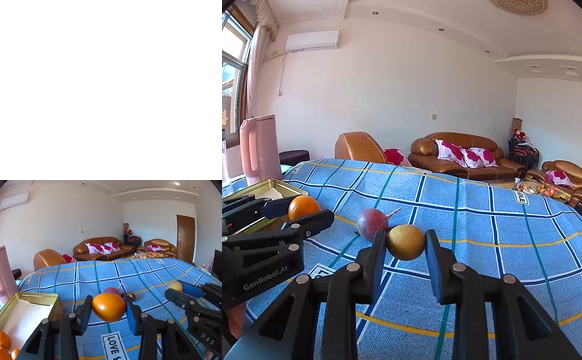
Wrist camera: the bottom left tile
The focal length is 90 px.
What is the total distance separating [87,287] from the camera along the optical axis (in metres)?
0.29

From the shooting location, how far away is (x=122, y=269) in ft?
1.16

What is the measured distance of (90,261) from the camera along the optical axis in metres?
0.38

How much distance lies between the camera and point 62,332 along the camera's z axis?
2.04 inches

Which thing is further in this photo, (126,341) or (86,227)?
(86,227)

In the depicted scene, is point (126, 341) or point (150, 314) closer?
point (126, 341)

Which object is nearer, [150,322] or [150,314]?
[150,322]

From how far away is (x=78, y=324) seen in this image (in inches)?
2.67

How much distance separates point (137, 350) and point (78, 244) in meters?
2.91

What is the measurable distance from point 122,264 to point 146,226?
419.3cm

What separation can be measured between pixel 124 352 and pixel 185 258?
452.4 centimetres

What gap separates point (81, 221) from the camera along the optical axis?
99.36 inches

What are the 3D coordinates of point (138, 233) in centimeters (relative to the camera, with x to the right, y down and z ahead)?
(131.9, -176.9, 402.1)

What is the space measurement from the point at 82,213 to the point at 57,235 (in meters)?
1.10

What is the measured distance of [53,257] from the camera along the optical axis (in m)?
1.08

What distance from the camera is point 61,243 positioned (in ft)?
7.32

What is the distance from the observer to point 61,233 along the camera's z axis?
213.7 centimetres

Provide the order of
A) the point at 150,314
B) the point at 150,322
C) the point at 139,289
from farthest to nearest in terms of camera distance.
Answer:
the point at 139,289 > the point at 150,314 > the point at 150,322

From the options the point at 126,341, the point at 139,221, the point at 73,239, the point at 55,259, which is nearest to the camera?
the point at 126,341

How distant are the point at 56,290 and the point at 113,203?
437.5 cm

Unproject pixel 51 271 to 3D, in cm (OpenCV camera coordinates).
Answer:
(-24.5, 0.2, 32.7)

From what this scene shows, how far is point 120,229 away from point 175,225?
2.63 m

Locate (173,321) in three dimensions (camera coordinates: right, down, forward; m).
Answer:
(0.058, 0.046, 0.060)
